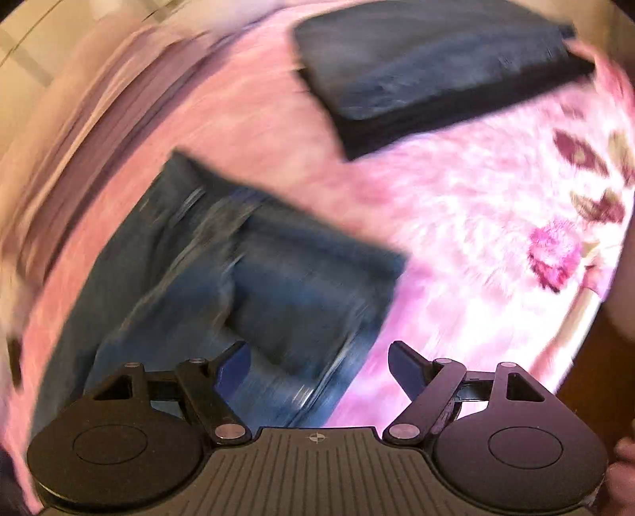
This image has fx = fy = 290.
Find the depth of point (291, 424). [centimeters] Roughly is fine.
I'd say 17 centimeters.
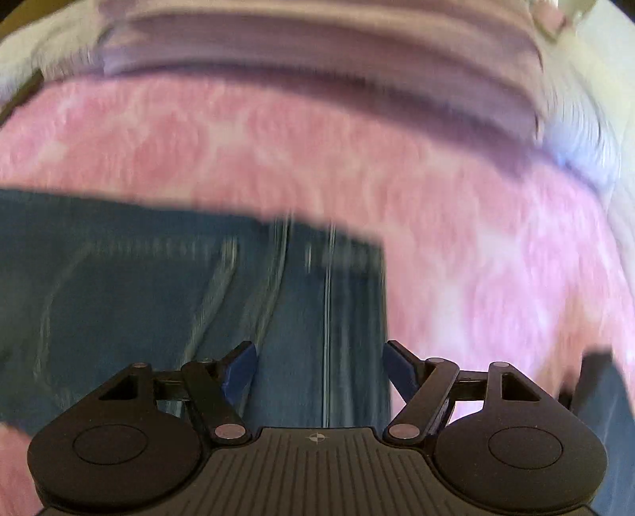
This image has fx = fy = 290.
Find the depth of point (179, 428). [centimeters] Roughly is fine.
I'd say 5 centimeters.
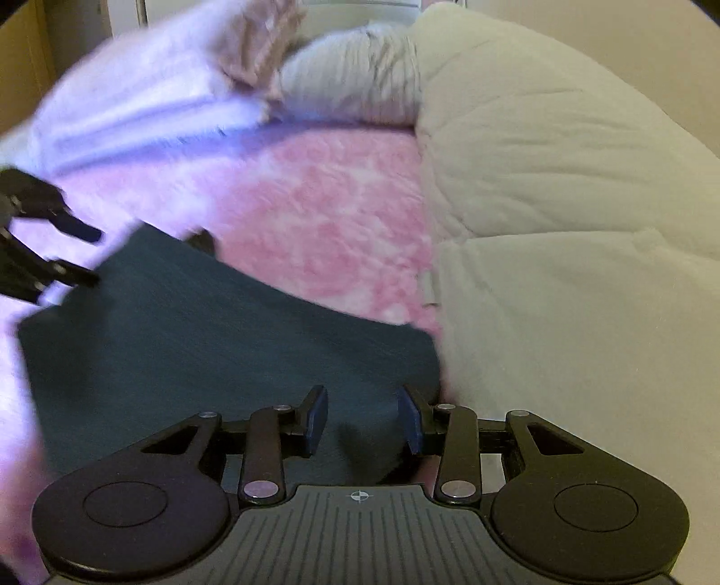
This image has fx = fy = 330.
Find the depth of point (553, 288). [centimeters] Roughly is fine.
I'd say 17 centimeters.
